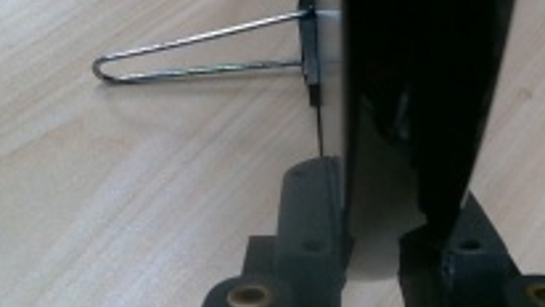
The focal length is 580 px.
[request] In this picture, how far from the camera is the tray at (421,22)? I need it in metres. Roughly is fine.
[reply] Around 0.06 metres.
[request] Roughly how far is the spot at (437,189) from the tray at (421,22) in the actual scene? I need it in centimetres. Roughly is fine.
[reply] Around 2 centimetres.
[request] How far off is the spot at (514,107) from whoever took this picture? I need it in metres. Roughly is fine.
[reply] Around 0.21 metres.
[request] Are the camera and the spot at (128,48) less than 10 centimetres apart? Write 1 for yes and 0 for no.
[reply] 0
